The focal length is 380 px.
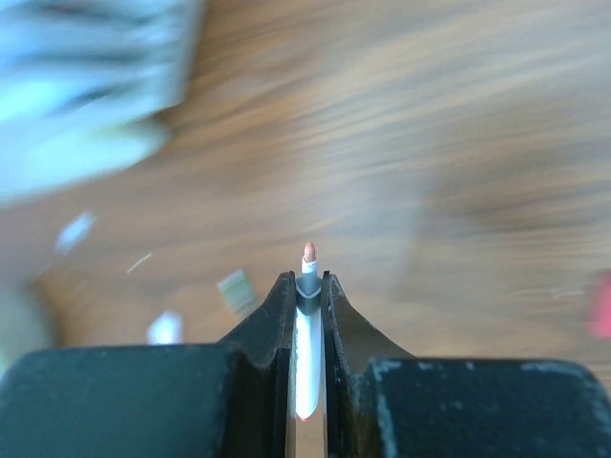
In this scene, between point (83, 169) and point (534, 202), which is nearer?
point (534, 202)

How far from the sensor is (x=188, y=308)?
35.7 centimetres

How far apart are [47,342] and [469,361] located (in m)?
0.646

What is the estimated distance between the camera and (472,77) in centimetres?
18.5

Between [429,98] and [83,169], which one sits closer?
[429,98]

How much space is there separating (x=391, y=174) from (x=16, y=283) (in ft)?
1.942

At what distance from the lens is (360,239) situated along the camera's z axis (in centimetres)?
24.3

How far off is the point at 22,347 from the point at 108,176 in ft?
1.035

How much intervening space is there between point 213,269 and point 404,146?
0.193 metres

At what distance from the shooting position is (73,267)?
0.445 m

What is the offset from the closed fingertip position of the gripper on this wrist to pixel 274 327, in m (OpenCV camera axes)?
(-0.008, 0.004, -0.060)

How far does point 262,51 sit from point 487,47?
0.433 ft

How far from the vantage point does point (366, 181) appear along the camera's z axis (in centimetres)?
22.9

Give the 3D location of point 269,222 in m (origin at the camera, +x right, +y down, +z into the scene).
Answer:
(-0.032, -0.009, 0.276)

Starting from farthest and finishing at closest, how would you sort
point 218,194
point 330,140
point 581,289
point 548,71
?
1. point 218,194
2. point 330,140
3. point 581,289
4. point 548,71

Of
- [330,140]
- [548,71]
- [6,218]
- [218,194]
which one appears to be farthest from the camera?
[6,218]

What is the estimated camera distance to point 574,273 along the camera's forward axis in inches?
7.45

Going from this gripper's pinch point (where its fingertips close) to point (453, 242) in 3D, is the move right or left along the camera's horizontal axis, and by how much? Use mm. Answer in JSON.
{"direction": "right", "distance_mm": 82}

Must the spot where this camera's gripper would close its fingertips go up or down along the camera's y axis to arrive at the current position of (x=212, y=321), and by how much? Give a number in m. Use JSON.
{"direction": "down", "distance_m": 0.061}

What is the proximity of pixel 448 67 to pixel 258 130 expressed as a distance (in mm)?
126

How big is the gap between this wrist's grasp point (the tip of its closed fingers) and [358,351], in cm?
7.6

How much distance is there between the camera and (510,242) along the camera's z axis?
19.9 cm

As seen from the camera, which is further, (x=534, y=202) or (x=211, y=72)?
(x=211, y=72)

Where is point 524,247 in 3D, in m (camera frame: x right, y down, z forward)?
(0.112, 0.007, 0.197)

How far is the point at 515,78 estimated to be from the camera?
0.176 m

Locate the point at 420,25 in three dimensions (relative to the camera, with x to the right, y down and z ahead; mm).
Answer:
(54, -106, 188)

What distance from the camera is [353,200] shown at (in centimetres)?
23.7
